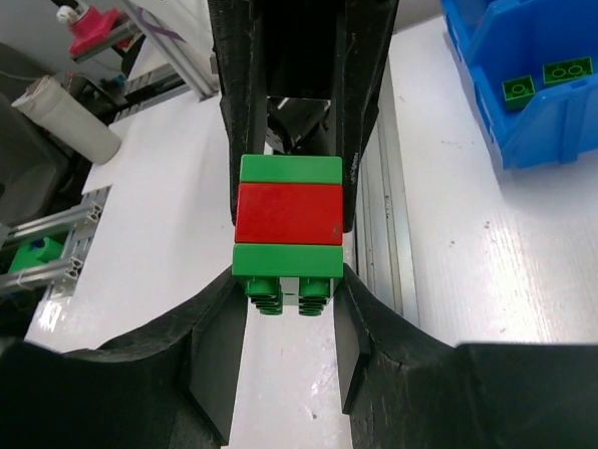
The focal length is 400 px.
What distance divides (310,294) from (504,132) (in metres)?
0.372

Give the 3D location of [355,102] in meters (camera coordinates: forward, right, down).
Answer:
(0.138, 0.020, -0.043)

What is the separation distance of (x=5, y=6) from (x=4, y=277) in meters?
2.073

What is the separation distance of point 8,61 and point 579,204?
113.20 inches

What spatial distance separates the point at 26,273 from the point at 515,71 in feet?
2.877

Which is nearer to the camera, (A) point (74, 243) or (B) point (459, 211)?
(B) point (459, 211)

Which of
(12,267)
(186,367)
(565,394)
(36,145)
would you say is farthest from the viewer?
(36,145)

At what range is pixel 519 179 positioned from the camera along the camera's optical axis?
430mm

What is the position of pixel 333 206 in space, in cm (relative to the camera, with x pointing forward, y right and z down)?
(11.7, 1.0, -0.5)

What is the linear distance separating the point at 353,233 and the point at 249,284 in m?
0.385

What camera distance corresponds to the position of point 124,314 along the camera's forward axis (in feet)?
1.978

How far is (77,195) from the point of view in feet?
6.519

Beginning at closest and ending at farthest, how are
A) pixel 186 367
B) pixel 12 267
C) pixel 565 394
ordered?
1. pixel 565 394
2. pixel 186 367
3. pixel 12 267

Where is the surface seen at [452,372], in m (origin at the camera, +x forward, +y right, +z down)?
(0.036, 0.014, 0.014)

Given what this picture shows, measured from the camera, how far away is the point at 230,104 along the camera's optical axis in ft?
0.456

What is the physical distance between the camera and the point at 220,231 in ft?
1.970

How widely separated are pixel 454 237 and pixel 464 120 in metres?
0.172

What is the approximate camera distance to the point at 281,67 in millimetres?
179

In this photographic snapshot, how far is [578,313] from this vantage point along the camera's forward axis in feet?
1.127

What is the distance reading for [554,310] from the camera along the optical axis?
0.353 meters

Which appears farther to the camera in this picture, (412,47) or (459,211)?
(412,47)

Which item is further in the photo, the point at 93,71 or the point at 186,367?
the point at 93,71

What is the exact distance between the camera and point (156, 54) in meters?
1.048
